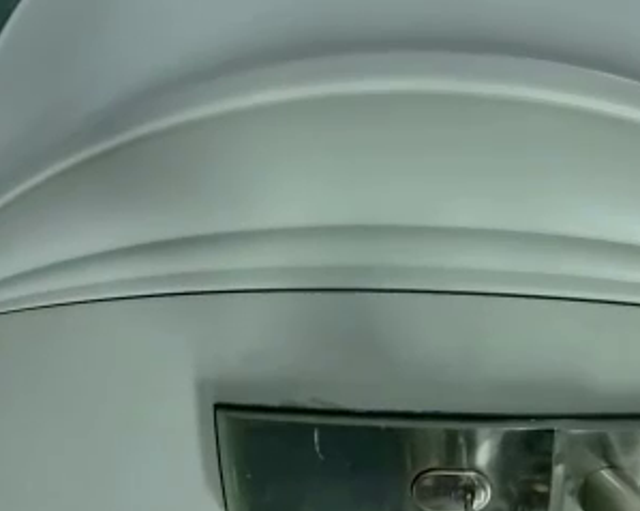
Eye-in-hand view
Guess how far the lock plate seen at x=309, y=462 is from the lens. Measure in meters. 0.137 m.
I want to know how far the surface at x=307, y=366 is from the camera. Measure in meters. 0.156 m.
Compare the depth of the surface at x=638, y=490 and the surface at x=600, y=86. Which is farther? The surface at x=600, y=86.
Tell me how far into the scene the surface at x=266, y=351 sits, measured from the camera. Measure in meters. 0.166 m.
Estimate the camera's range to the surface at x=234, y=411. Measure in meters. 0.159 m.
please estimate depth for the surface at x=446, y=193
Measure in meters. 0.144 m.
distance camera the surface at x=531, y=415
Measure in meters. 0.112 m.
